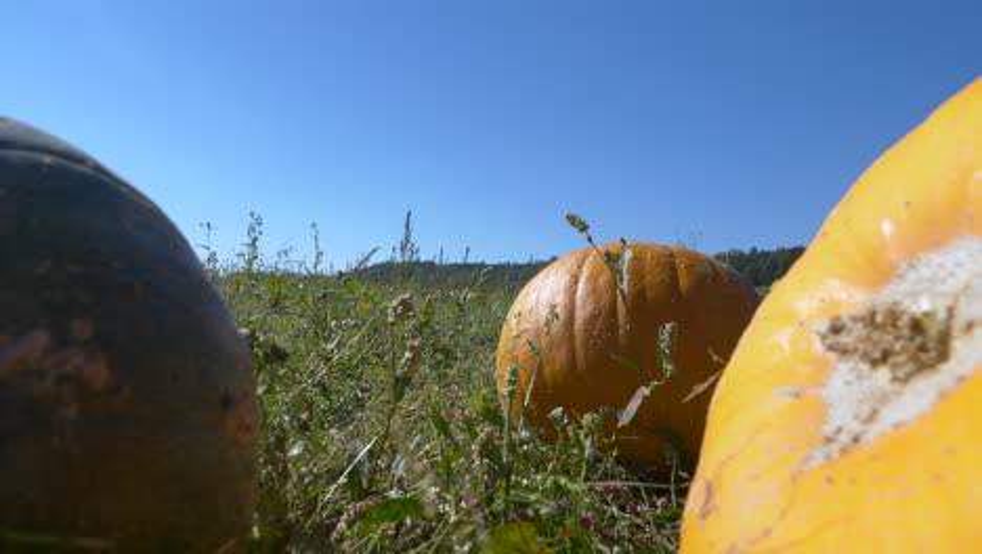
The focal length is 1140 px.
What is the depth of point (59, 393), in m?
0.756
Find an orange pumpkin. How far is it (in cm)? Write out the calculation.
Location: (620, 341)
Endpoints: (498, 364), (750, 317)
Span in pixels = √((750 - 498)² + (364 - 317)²) = 256 px
True span ≈ 30.0 cm
Depth = focal length × true span / span in pixels = 1140 × 30.0 / 256 = 133.6 cm
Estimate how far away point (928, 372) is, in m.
0.767
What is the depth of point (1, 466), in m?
0.733
